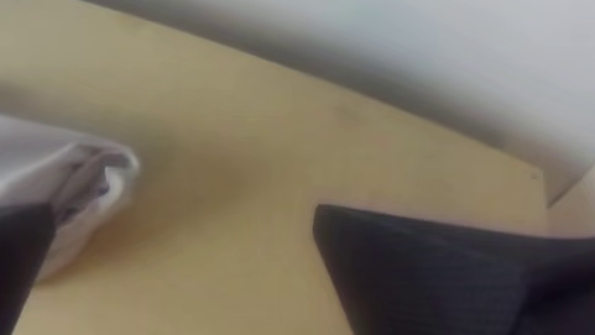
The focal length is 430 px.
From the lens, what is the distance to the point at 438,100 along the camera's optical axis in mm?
751

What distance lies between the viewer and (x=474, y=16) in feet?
1.975

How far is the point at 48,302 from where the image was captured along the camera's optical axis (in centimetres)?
30.4

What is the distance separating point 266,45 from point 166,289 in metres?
0.536

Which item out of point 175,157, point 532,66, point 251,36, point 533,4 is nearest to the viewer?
point 175,157

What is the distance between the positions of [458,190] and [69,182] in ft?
1.363

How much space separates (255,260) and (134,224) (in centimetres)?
11.5

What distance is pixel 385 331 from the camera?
86mm

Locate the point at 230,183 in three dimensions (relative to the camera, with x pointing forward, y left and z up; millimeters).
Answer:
(416, 65, -16)

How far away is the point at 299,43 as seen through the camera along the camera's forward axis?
74.0cm

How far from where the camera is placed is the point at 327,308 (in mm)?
372

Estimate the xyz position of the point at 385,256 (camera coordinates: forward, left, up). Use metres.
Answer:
(0.085, -0.018, -0.018)

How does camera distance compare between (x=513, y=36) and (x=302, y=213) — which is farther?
(x=513, y=36)

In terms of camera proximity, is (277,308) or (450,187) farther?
(450,187)

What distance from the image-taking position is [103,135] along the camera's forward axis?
1.334 ft

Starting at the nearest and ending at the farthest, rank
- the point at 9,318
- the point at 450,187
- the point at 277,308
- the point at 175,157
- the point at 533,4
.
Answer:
the point at 9,318, the point at 277,308, the point at 175,157, the point at 450,187, the point at 533,4

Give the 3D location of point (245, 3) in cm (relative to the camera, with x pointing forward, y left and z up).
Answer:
(70.0, 8.4, 28.6)

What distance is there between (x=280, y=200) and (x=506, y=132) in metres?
0.553

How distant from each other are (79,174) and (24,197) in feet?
0.179

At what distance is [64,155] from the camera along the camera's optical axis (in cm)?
30.8

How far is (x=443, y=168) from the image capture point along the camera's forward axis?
1.631 ft

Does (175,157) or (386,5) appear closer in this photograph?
(175,157)

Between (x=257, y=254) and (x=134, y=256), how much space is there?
0.111 meters
